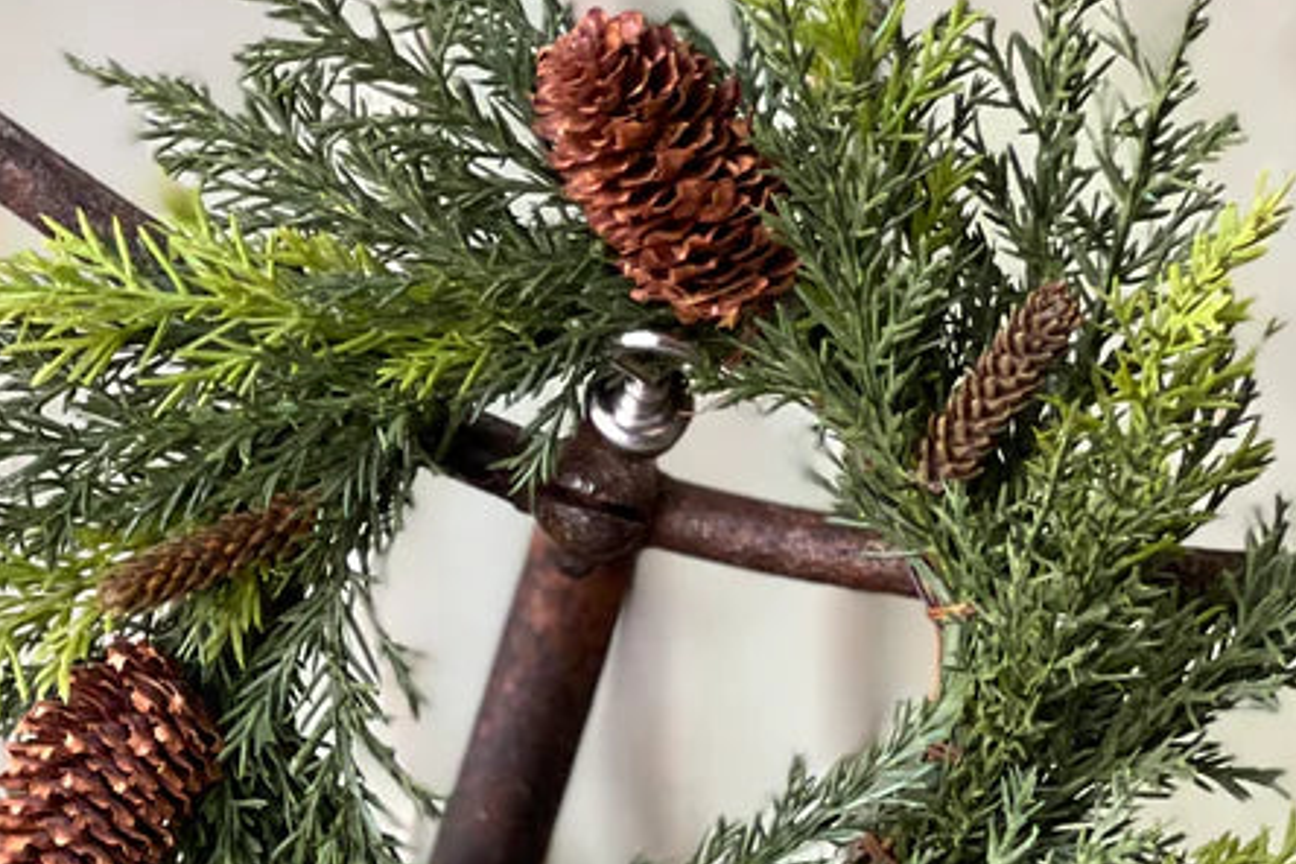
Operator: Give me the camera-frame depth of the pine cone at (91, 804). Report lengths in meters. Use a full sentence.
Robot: Along the camera's viewing axis, the pine cone at (91, 804) is 0.609m out.
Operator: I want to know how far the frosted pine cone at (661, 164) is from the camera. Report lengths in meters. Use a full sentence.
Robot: The camera depth at the frosted pine cone at (661, 164) is 0.603m.
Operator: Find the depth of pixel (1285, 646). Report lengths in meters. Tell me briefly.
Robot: The estimated depth of pixel (1285, 646) from the camera is 0.630m.
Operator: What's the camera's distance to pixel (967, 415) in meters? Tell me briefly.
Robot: Pixel (967, 415) is at a depth of 0.619m.
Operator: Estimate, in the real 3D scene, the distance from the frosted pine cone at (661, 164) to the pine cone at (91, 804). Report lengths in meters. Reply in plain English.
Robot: Straight-line distance, the frosted pine cone at (661, 164) to the pine cone at (91, 804): 0.116m.
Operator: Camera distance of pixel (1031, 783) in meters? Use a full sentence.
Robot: From where the picture was taken, pixel (1031, 783) is about 0.630m away.
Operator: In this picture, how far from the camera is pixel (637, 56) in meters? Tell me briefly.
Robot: From the lens, pixel (637, 56) is about 0.596m away.
